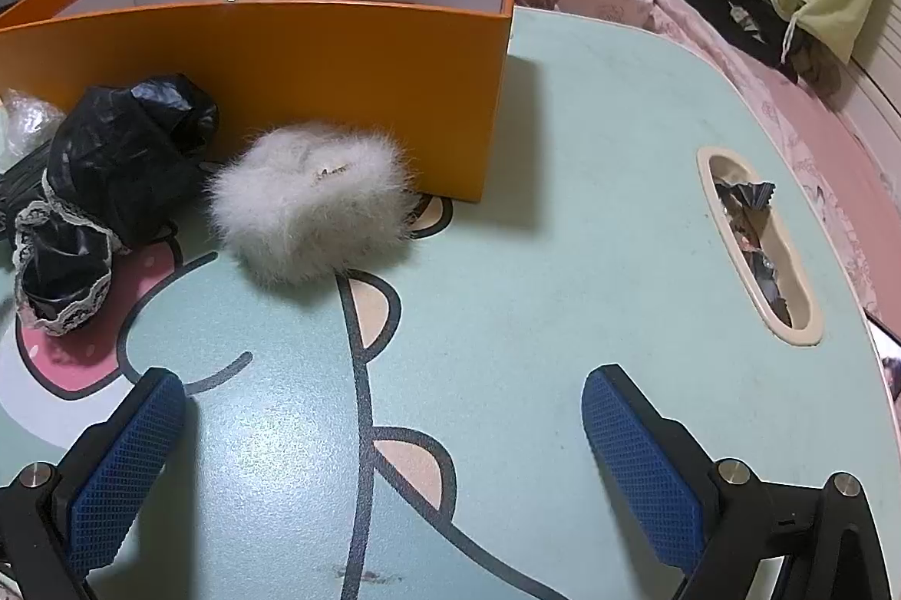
Q1. To get the orange box @ x=262, y=76 to the horizontal middle of the wrist-camera image, which way does it need to be moved sideways?
A1. Right

Q2. In this photo, would you say the orange box @ x=262, y=76 is down or up from the white fluffy pouch?
A2. Up

Q3. From what you can see, is the white fluffy pouch too wide to fit between fingers opened to 7.8cm? Yes or no?
A3. No

Q4. To get the white fluffy pouch to the horizontal middle of the wrist-camera image, which way does it need to be moved sideways?
A4. Right

